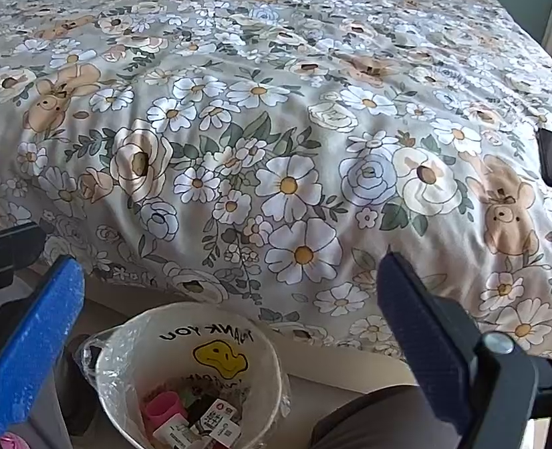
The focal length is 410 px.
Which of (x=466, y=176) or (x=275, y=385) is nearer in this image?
(x=466, y=176)

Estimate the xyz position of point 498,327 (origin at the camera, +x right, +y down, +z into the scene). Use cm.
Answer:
(25.6, 12.7, 41.5)

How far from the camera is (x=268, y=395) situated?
537 millimetres

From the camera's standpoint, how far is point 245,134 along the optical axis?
0.464 metres

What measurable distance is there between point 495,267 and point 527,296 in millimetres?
56

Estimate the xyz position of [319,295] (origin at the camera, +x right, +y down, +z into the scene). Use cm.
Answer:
(4.9, 8.0, 45.8)

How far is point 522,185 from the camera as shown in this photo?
1.441 ft

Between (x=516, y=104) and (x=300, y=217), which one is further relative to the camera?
(x=516, y=104)

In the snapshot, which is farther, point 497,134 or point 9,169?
point 497,134

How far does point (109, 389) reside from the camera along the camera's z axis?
1.576 feet

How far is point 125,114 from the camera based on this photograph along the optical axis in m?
0.470

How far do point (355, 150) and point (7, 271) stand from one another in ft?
1.288

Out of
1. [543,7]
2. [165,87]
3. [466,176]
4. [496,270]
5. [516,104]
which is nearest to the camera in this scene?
[496,270]

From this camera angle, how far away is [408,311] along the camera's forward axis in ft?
0.348

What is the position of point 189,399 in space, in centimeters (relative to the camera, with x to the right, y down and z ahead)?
(-15.3, 33.8, 72.2)

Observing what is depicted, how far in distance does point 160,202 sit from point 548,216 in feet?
1.510

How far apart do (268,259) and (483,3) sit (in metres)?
1.544

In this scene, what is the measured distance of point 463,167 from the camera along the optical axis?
0.457m

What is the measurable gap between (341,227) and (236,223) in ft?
0.368

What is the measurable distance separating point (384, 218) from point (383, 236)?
0.060 ft

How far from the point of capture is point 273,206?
432 mm

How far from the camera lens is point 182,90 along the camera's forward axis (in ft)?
1.683

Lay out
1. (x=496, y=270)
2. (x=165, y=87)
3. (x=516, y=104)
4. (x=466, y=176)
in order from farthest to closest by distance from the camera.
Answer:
1. (x=516, y=104)
2. (x=165, y=87)
3. (x=466, y=176)
4. (x=496, y=270)
